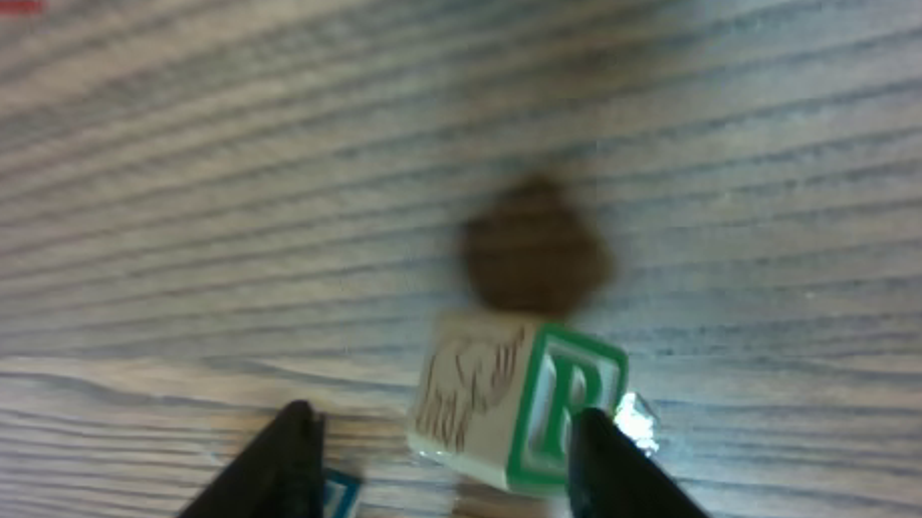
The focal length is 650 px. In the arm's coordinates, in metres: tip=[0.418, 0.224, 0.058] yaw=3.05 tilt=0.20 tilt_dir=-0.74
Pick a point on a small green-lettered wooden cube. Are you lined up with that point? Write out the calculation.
Small green-lettered wooden cube: at (519, 410)
Spot straight below the gripper: (494, 312)
Error right in the image ≈ 0.007 m
Error up in the image ≈ -0.011 m
Image right, in the arm's axes = (cos(yaw), sin(yaw)) = (cos(3.05), sin(3.05)) = (-0.996, 0.091)
Image up, in the arm's axes = (-sin(yaw), cos(yaw)) = (-0.091, -0.996)
Move = error right * image right + error up * image up = 0.007 * (-0.996, 0.091) + (-0.011) * (-0.091, -0.996) = (-0.006, 0.012) m
New position = tip + move = (0.418, 0.224) + (-0.006, 0.012) = (0.412, 0.236) m
Distance to move = sqrt((-0.006)^2 + 0.012^2) = 0.013 m
Lined up (within 0.02 m)? 0.013 < 0.02, so yes
